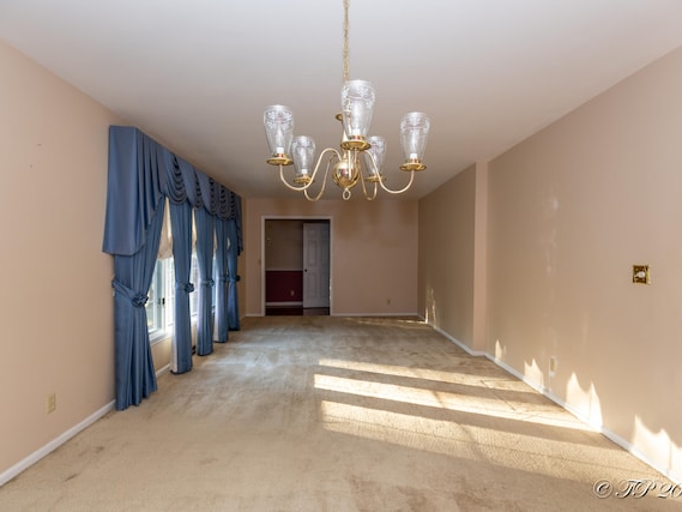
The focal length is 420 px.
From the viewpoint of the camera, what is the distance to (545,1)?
2001 millimetres

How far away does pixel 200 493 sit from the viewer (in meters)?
2.31

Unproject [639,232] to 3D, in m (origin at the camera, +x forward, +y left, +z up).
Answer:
(2.75, -1.93, 0.15)

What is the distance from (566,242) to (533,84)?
1.37 meters

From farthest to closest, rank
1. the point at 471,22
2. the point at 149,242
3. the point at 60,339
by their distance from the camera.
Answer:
the point at 149,242
the point at 60,339
the point at 471,22

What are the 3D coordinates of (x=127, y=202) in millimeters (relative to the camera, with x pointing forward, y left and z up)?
(3494, 1755, 443)

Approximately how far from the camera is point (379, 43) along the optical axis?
2389 millimetres

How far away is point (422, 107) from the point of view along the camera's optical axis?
337 centimetres

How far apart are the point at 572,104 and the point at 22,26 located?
365 cm

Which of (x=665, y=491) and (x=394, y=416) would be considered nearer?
(x=665, y=491)

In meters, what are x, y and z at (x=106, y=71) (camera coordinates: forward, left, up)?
(2.76, 1.53, 1.20)

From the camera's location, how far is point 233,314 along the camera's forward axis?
7.02 metres

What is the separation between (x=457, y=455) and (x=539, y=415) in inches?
43.2

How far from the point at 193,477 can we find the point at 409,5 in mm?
2787

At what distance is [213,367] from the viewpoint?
15.9 feet

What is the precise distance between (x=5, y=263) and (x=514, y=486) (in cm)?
315

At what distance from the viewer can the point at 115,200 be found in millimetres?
3466

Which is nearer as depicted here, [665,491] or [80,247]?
[665,491]

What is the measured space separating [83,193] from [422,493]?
10.0 feet

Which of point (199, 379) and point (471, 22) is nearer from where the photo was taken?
point (471, 22)

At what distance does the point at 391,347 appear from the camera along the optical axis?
5938mm

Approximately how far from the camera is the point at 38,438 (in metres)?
2.69

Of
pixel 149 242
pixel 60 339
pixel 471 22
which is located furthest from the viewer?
pixel 149 242
